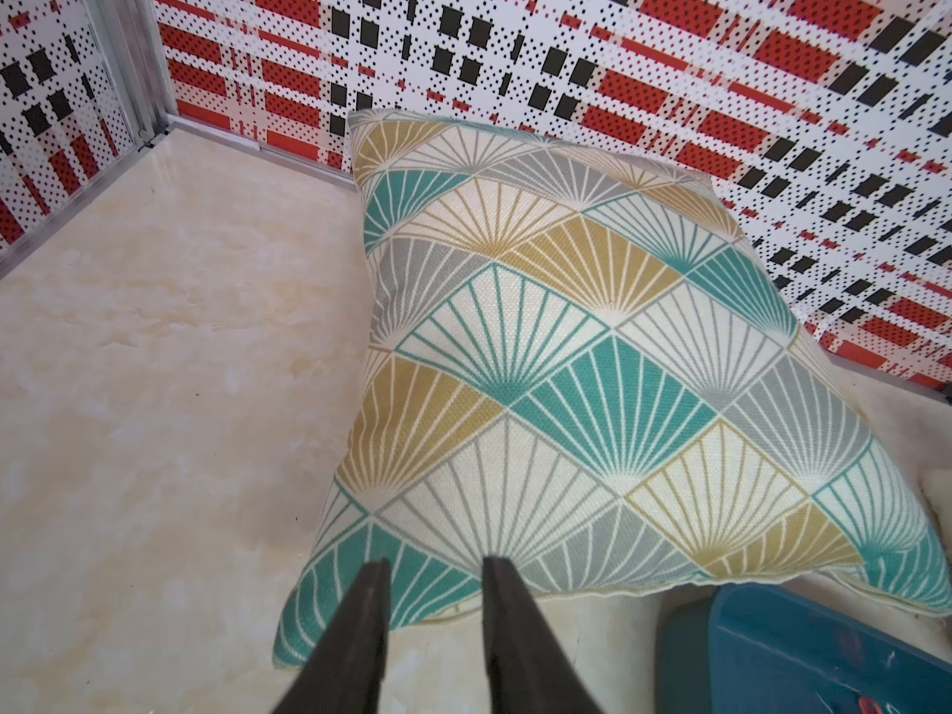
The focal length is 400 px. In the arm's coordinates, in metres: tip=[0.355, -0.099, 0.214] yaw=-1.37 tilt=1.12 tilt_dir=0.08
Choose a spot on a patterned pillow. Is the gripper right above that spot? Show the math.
Patterned pillow: pixel (607, 422)
Where the gripper would land: (350, 635)
Gap right in the picture ≈ 0.107 m
Gap up in the picture ≈ 0.079 m
Picture right, in the arm's axes = (cos(yaw), sin(yaw)) = (cos(-1.37), sin(-1.37)) = (0.199, -0.980)
Picture up, in the arm's axes = (-sin(yaw), cos(yaw)) = (0.980, 0.199)
Move = gap right × picture right + gap up × picture up = 0.107 × (0.199, -0.980) + 0.079 × (0.980, 0.199) = (0.099, -0.089) m
Goal = tip + move = (0.355, -0.099) + (0.099, -0.089) = (0.454, -0.188) m
Distance to move = √(0.099² + (-0.089)²) = 0.133 m
Lined up (within 0.02 m)? 0.133 ≥ 0.02, so no
